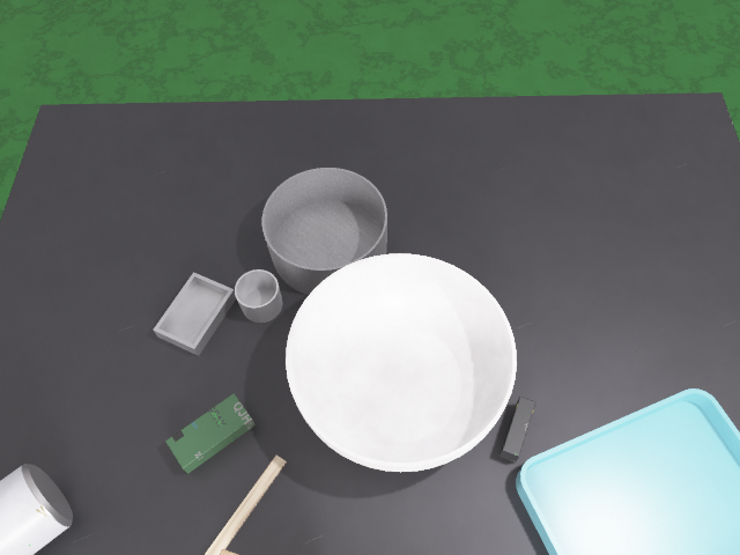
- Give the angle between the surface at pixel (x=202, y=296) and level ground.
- 0 deg
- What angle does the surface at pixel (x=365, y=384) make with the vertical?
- 90 deg
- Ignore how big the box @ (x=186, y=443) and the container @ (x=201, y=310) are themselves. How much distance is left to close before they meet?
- 7.1 cm
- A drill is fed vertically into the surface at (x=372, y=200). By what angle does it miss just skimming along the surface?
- 1 deg
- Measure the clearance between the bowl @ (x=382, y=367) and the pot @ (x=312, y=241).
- 1.4 cm
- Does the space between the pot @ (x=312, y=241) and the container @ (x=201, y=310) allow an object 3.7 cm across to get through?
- Yep
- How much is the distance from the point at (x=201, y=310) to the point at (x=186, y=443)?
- 16.2 cm
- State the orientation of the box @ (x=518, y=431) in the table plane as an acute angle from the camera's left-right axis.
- 67 deg
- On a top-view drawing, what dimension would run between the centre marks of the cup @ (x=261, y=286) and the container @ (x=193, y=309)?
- 7.5 cm
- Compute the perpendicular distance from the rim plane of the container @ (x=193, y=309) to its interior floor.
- 1.5 cm
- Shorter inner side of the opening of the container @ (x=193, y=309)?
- 4.7 cm
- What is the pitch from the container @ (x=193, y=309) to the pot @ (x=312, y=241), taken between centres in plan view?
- 17.6 cm
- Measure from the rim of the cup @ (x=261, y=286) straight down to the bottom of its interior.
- 3.7 cm
